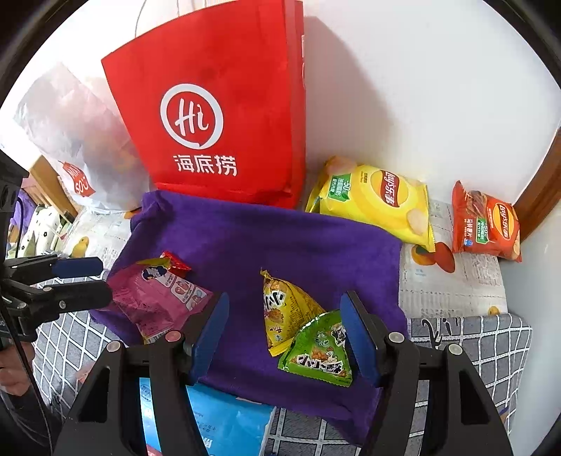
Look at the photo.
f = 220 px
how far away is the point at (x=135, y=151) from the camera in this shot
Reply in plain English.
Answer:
It's roughly 27.0cm from the lens.
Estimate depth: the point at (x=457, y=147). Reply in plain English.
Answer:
23.3cm.
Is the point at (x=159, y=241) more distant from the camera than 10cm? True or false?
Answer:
True.
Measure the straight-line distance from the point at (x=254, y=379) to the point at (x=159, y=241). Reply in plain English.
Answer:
Roughly 22.9cm.
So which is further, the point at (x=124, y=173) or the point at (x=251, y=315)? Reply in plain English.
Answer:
The point at (x=124, y=173) sits farther back.
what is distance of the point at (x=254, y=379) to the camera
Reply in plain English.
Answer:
17.9cm, roughly.
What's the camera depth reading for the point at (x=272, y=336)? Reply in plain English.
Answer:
About 19.2cm from the camera.
